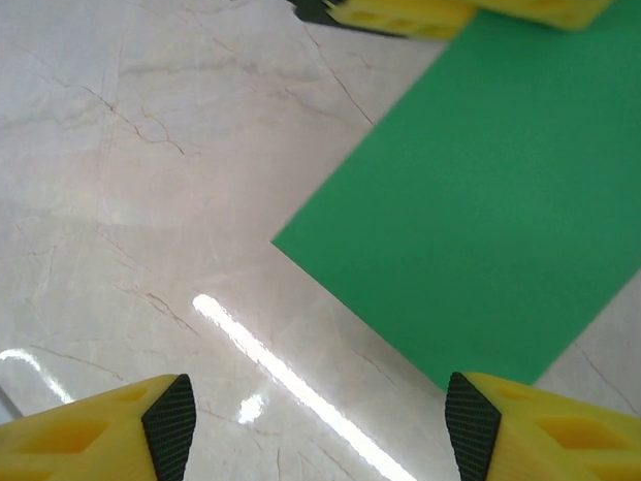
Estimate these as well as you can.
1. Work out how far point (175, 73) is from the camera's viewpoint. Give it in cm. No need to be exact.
19
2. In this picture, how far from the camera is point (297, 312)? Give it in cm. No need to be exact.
16
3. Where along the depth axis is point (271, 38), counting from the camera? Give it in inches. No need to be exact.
7
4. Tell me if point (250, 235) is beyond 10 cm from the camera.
Yes.
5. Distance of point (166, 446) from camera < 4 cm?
No.
